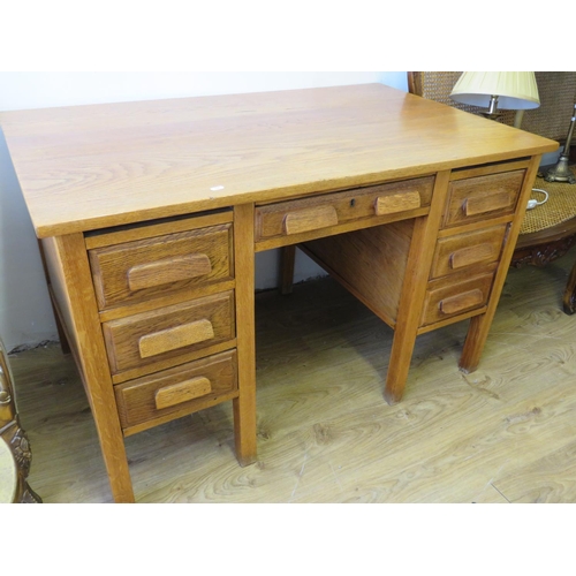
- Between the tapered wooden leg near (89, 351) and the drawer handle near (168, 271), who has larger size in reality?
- the tapered wooden leg
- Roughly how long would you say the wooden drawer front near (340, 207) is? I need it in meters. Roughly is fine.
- 0.5 m
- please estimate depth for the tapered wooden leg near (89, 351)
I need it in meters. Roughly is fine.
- 1.9 m
